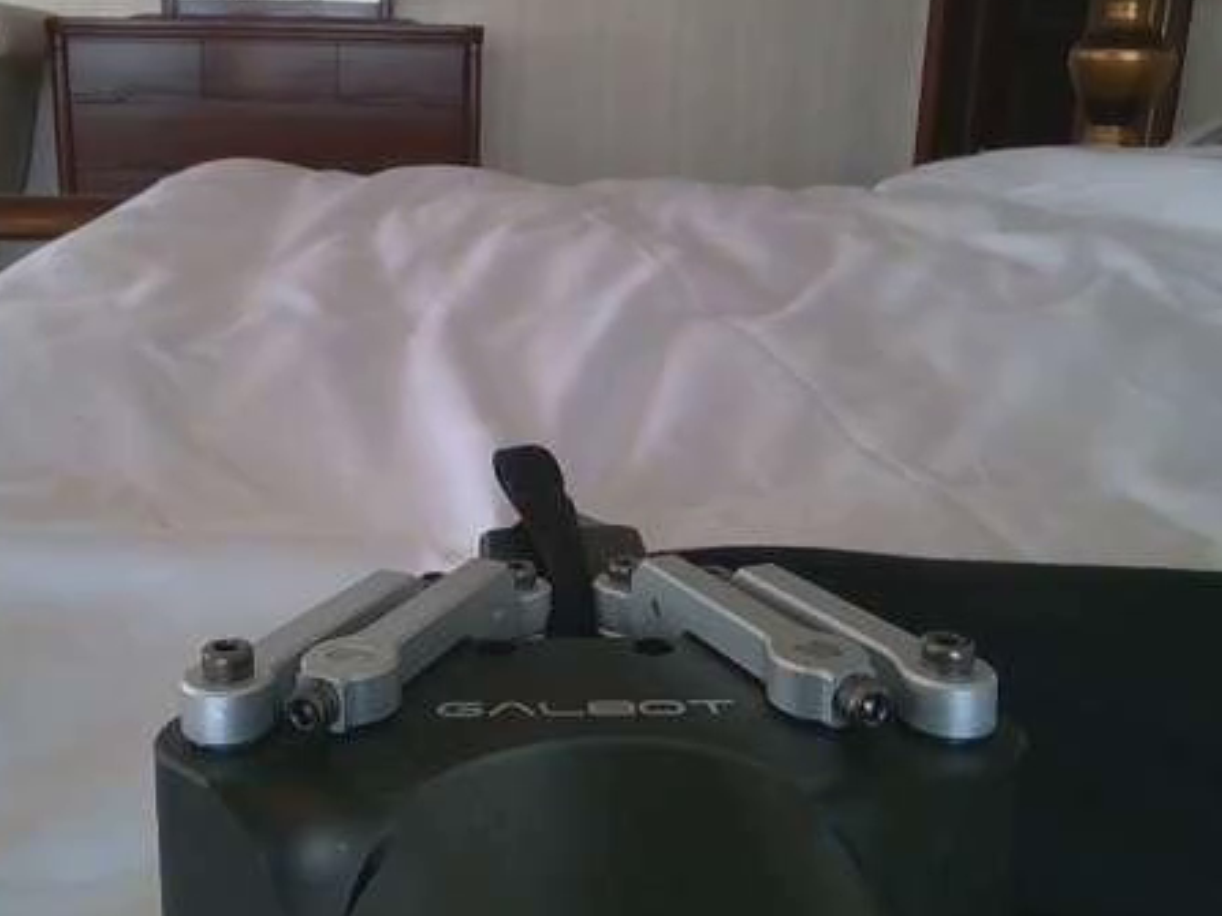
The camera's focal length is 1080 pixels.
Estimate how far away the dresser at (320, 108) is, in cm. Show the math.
True size ≈ 113.6 cm
Opposite edges: (56, 108), (477, 108)
Size in pixels = 477 - 56 = 421 px
Depth = focal length * true size / size in pixels = 1080 * 113.6 / 421 = 291.4 cm
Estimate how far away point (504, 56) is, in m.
3.503
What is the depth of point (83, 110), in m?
2.893
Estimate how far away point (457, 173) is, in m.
1.428
